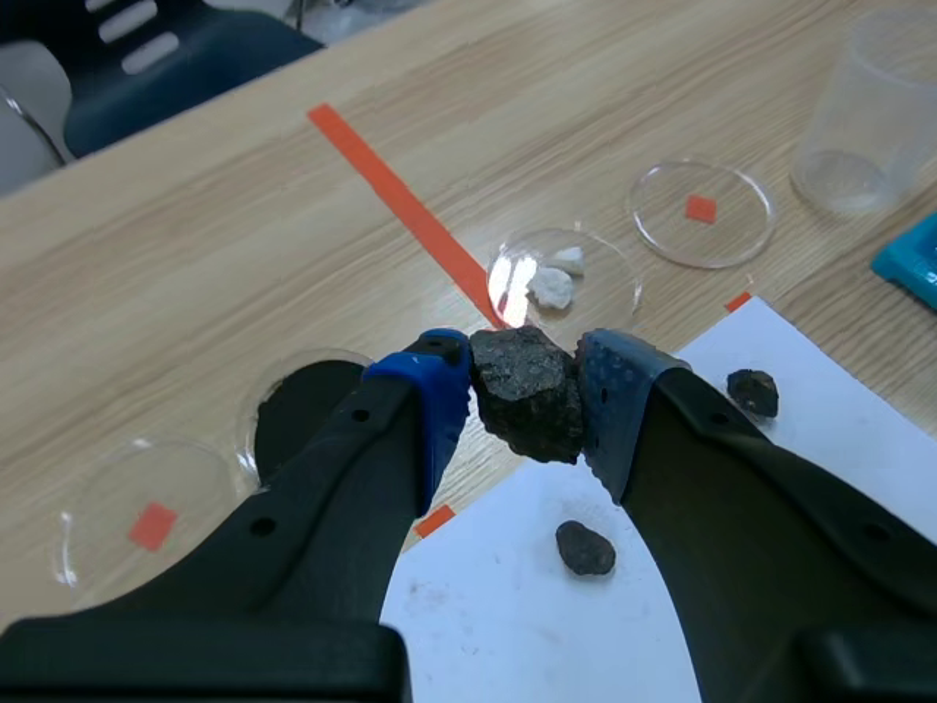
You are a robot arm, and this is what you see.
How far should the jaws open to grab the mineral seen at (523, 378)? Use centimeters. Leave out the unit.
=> 2.5
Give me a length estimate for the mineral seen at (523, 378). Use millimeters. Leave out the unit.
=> 36
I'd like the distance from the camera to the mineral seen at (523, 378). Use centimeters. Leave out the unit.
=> 14.5
